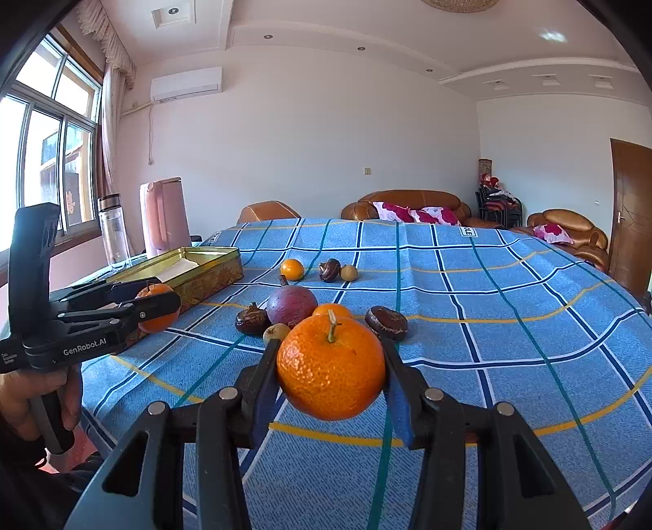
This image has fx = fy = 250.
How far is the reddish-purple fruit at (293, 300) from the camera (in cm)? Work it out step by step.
Actual size: about 4.3 cm
Edges: (281, 323), (301, 286)
Apparent size = sqrt((301 - 281)^2 + (323 - 286)^2) = 42 px
Depth = focal length * actual size / apparent size = 250 * 4.3 / 42 = 25.6 cm
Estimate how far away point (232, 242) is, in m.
0.591
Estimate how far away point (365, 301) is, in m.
0.318
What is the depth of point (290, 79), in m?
2.178
